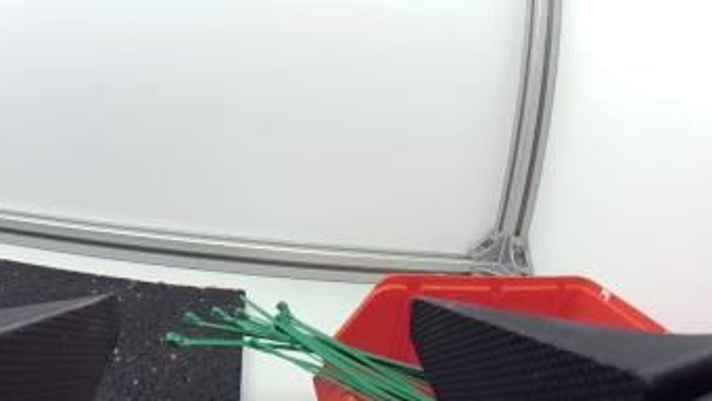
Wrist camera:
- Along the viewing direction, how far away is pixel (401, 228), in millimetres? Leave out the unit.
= 674
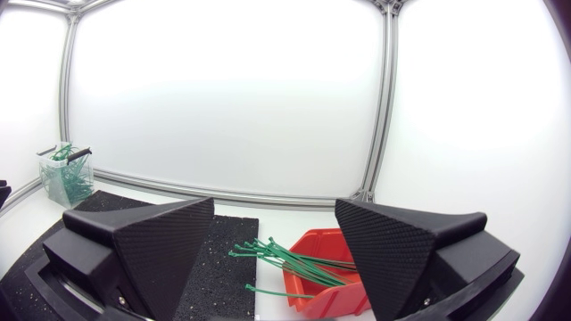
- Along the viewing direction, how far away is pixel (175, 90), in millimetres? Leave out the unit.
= 574
